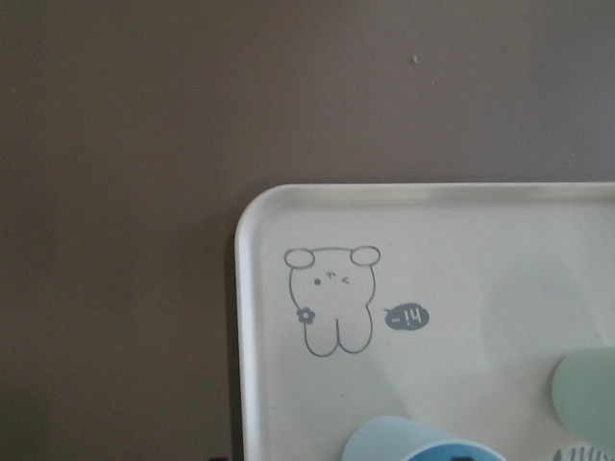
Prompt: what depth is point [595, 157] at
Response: About 0.316 m

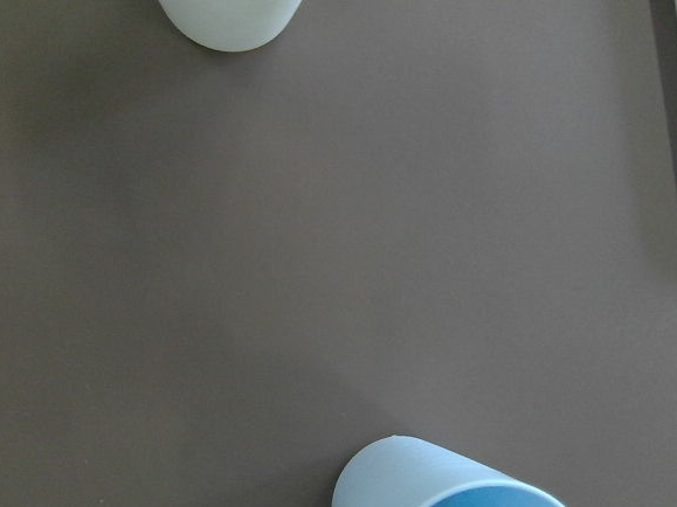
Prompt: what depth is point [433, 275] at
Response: About 0.244 m

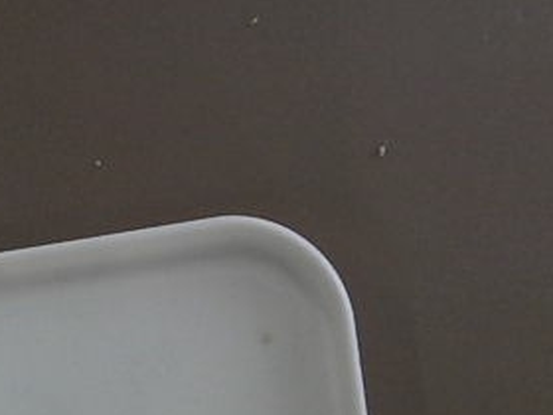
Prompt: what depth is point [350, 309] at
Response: About 0.263 m

